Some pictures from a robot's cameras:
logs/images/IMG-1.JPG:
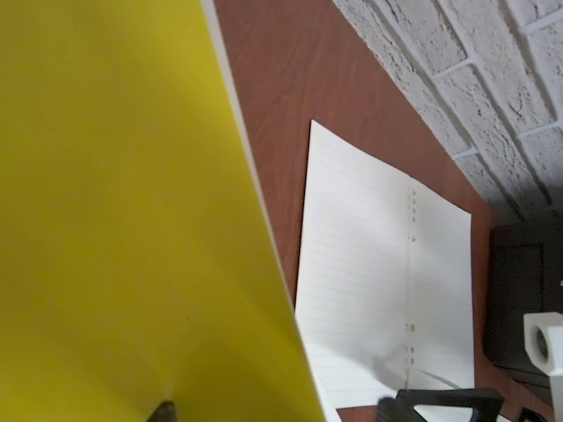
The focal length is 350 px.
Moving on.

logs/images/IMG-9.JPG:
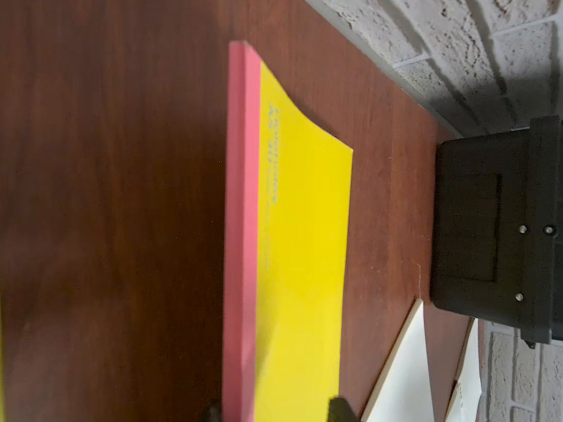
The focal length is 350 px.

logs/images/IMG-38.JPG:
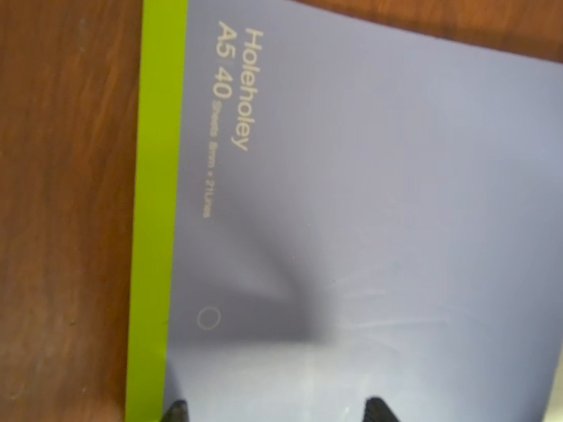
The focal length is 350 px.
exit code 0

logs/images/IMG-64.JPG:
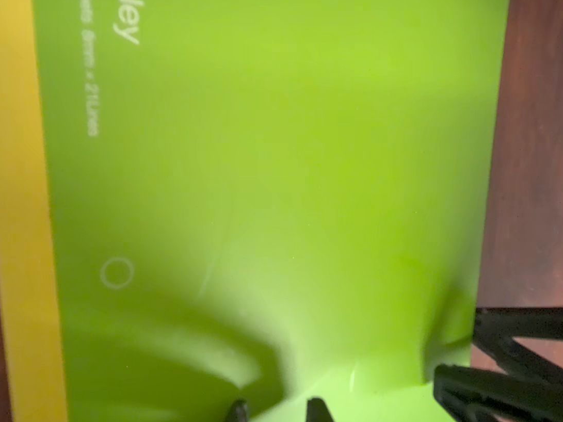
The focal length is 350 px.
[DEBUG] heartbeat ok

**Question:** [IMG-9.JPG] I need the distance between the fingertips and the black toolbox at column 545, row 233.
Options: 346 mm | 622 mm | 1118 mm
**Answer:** 346 mm

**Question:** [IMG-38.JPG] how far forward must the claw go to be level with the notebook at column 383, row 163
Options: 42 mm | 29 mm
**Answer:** 42 mm

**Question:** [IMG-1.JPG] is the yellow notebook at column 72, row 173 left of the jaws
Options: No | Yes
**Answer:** Yes

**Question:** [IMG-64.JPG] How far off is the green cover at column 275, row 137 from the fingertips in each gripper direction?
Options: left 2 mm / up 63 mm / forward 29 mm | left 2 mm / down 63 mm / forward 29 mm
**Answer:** left 2 mm / up 63 mm / forward 29 mm

